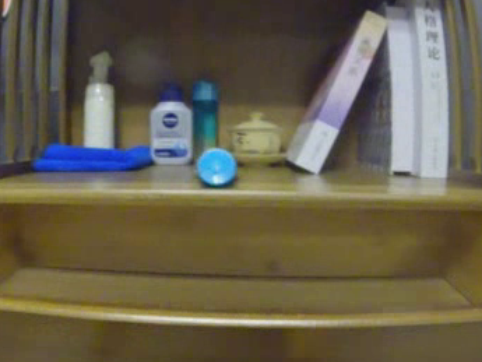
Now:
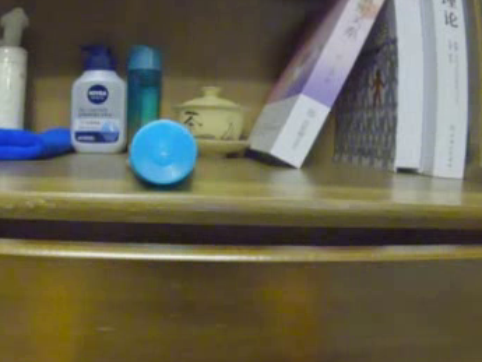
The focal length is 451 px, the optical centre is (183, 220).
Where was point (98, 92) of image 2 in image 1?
[170, 119]
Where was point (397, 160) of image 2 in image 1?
[393, 165]
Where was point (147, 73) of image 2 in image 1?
[207, 103]
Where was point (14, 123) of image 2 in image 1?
[107, 143]
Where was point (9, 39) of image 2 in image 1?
[98, 77]
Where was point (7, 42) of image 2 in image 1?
[97, 79]
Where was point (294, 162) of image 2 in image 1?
[313, 170]
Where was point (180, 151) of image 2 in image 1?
[228, 169]
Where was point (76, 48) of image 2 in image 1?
[151, 83]
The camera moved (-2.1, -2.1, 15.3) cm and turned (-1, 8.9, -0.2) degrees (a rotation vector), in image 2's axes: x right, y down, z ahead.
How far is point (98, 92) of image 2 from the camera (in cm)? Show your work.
Same point in image 1: (170, 119)
Lens distortion: too large to triangulate
Depth by eye: about 46.5 cm
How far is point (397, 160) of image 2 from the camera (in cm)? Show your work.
Same point in image 1: (393, 165)
Lens distortion: too large to triangulate
Depth by eye: about 36.7 cm
